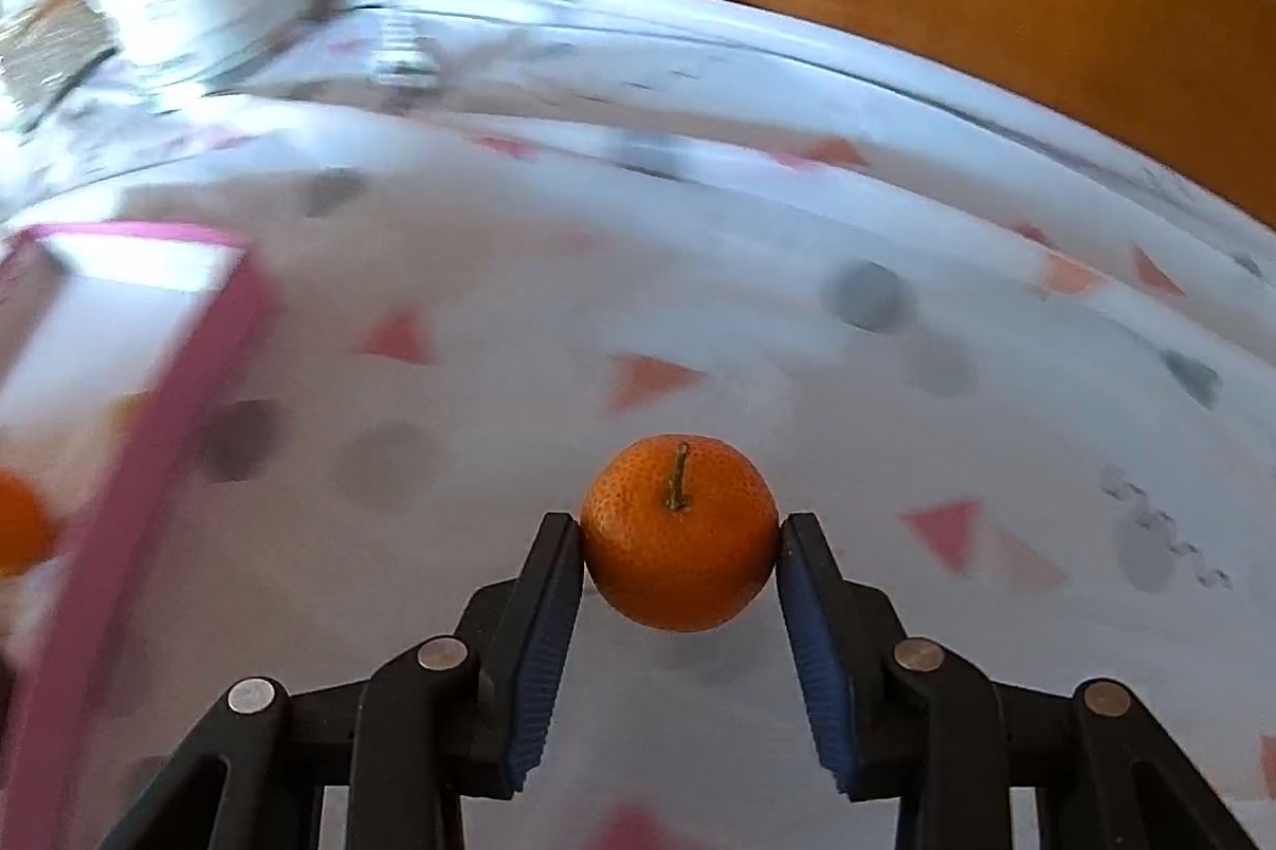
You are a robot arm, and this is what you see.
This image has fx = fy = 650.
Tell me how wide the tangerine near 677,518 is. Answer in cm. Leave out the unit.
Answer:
3.5
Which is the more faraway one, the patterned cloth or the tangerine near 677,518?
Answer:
patterned cloth
